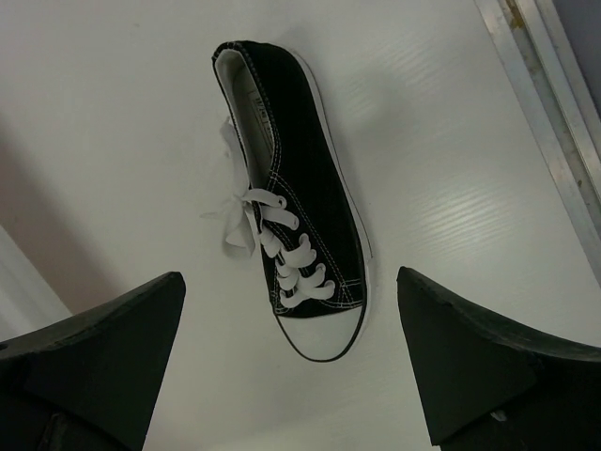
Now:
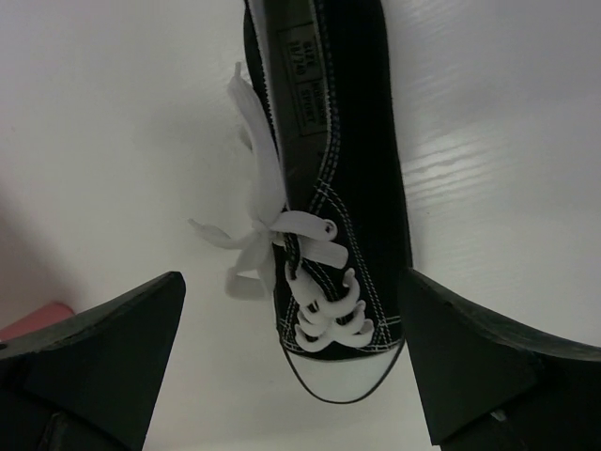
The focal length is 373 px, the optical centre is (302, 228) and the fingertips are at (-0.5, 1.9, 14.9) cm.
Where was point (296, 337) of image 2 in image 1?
[280, 299]
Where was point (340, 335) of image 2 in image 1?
[307, 289]
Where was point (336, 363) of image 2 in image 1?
[313, 319]
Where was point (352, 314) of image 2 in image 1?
[312, 269]
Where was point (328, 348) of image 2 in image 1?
[302, 303]
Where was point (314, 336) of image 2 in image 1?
[288, 290]
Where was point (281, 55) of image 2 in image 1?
[251, 106]
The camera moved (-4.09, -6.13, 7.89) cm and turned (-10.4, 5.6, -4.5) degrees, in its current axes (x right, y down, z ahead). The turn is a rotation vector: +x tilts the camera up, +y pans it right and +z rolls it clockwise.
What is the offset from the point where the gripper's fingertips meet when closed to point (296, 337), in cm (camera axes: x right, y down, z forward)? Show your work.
Same point in image 1: (280, 299)
Lens distortion: small
With the camera's turn undone = (280, 299) rotated by (10.4, -5.6, 4.5) degrees = (241, 228)
Disparity in y = 228 - 337 = -109 px
Pixels from centre = 228 - 228 = 0 px
Depth = (focal length · move down - pixels from centre · move ahead) / disparity = (373 · (-6.13) - 0 · 7.89) / (-109) = (-2286.49 - 0) / (-109) = -2286.49 / (-109) = 21.0 cm
Right of the camera = (x - centre x) · depth / focal length = (296 - 302) · 21.0 / 373 = -0.3 cm
Down from the camera = (y - centre y) · depth / focal length = (337 - 228) · 21.0 / 373 = 6.1 cm
From the fingertips = (right, down, depth) - fingertips = (-0.3, 6.1, 21.0) - (-0.5, 1.9, 14.9) = (0.2, 4.2, 6.1) cm
Between the fingers? no
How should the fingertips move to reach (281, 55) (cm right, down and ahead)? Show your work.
Same point in image 1: (251, 106)
Lens distortion: small
With the camera's turn undone = (251, 106) rotated by (10.4, -5.6, 4.5) degrees = (221, 17)
Disparity in x = 221 - 281 = -60 px
Pixels from centre = 221 - 302 = -81 px
Depth = (focal length · move right - pixels from centre · move ahead) / disparity = (373 · (-4.09) - (-81) · 7.89) / (-60) = (-1525.57 - (-639.09)) / (-60) = -886.48 / (-60) = 14.8 cm
Right of the camera = (x - centre x) · depth / focal length = (281 - 302) · 14.8 / 373 = -0.8 cm
Down from the camera = (y - centre y) · depth / focal length = (55 - 228) · 14.8 / 373 = -6.9 cm
From the fingertips = (right, down, depth) - fingertips = (-0.8, -6.9, 14.8) - (-0.5, 1.9, 14.9) = (-0.3, -8.8, -0.1) cm
Between the fingers? no
